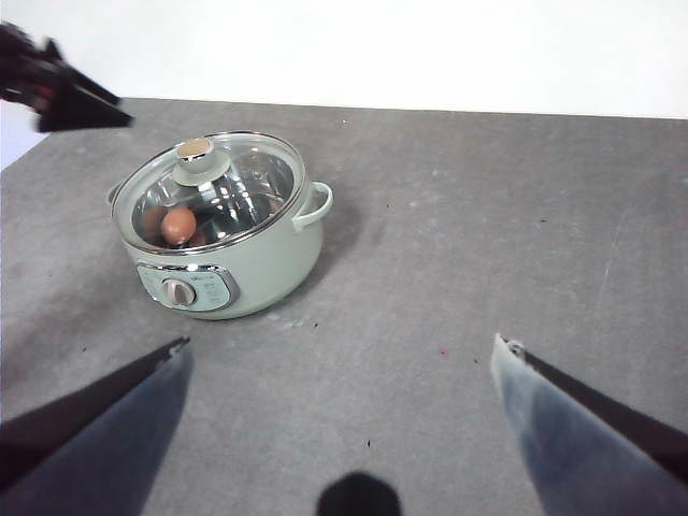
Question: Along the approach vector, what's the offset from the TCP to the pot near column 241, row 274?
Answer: About 387 millimeters.

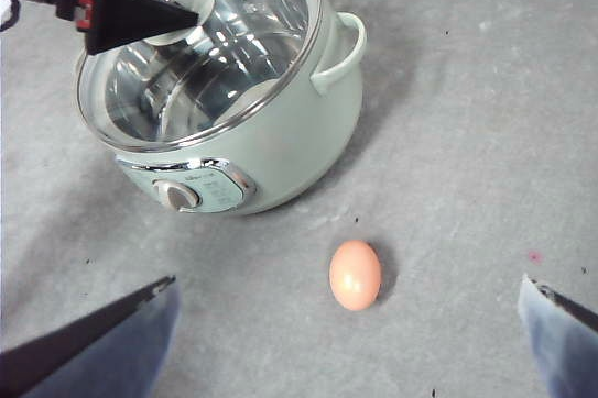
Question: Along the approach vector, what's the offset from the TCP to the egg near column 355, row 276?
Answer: About 228 millimeters.

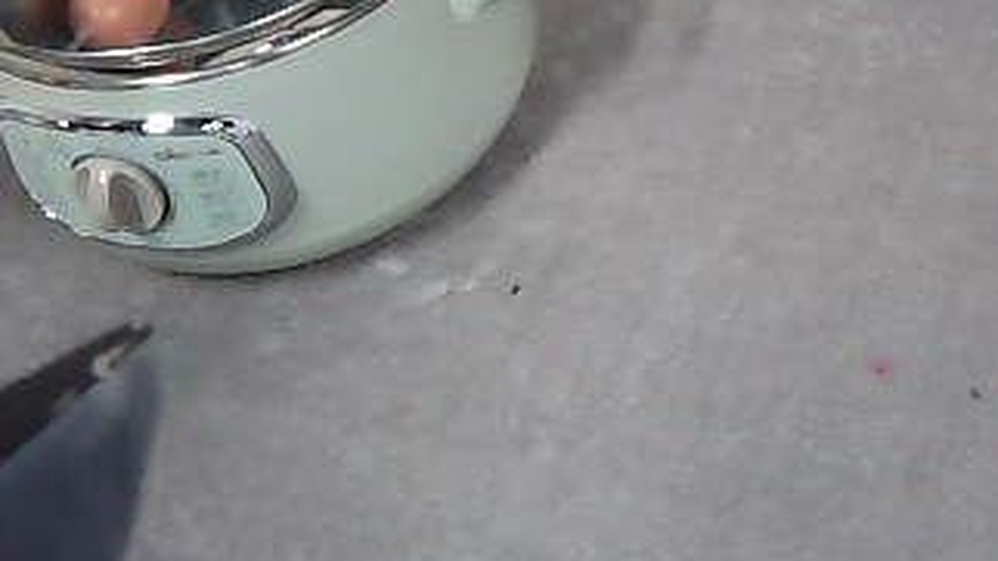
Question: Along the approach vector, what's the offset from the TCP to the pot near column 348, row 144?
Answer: About 397 millimeters.

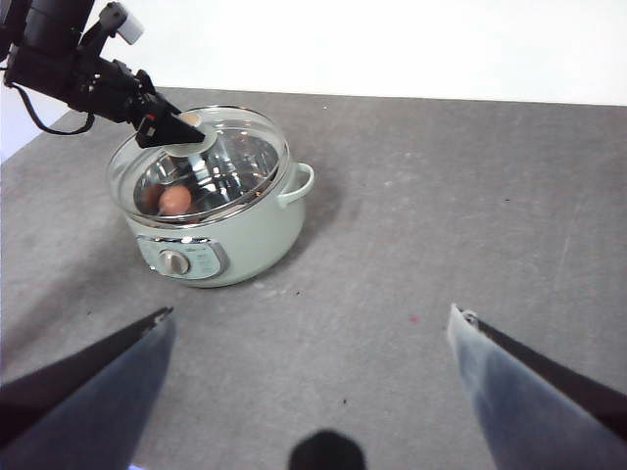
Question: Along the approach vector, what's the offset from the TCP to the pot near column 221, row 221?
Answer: About 378 millimeters.

